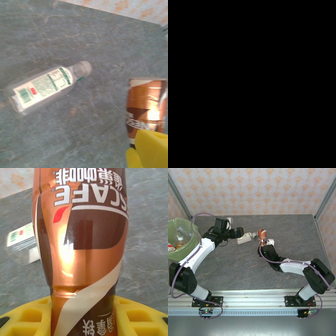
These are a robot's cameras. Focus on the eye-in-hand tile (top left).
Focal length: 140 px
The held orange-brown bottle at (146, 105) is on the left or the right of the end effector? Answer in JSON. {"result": "right"}
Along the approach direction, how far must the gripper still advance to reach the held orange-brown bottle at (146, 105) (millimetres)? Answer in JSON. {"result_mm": 100}
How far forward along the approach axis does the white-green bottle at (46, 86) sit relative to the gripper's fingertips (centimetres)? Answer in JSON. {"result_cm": 15.6}
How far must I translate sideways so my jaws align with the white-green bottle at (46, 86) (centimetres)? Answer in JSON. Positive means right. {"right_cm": -3.7}
